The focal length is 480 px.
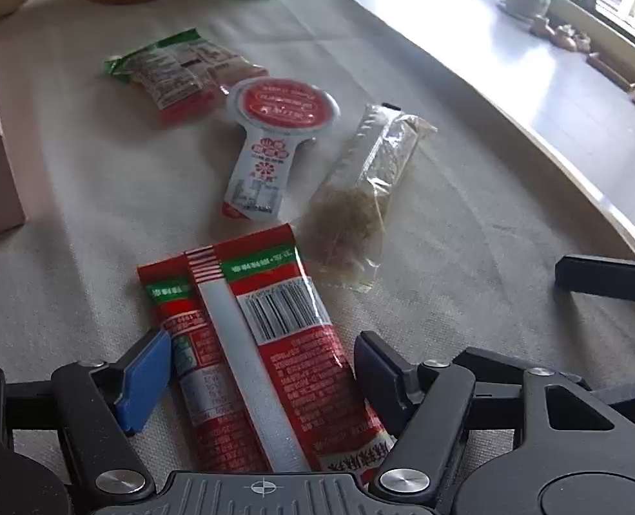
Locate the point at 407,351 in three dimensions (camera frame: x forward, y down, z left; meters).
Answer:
(0.183, 0.036, -0.035)

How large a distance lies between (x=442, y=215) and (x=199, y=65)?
0.158m

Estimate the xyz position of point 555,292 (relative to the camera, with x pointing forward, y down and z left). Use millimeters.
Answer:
(219, 19, -119)

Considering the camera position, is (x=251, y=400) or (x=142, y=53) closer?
(x=251, y=400)

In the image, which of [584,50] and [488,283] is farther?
[584,50]

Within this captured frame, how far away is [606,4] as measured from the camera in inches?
81.77

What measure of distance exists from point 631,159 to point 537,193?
1.659 m

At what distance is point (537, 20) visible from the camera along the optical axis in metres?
2.097

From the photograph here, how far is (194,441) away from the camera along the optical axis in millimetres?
141

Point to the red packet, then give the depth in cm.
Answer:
(260, 347), 15.3 cm

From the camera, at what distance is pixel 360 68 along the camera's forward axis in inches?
12.59

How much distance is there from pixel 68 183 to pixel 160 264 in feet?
0.237

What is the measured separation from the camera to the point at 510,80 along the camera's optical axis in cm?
164.1

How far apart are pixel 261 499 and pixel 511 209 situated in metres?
0.232

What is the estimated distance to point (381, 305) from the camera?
0.195 m

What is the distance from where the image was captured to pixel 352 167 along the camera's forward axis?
0.694 feet

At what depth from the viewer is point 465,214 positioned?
0.794 ft

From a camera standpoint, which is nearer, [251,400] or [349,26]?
[251,400]
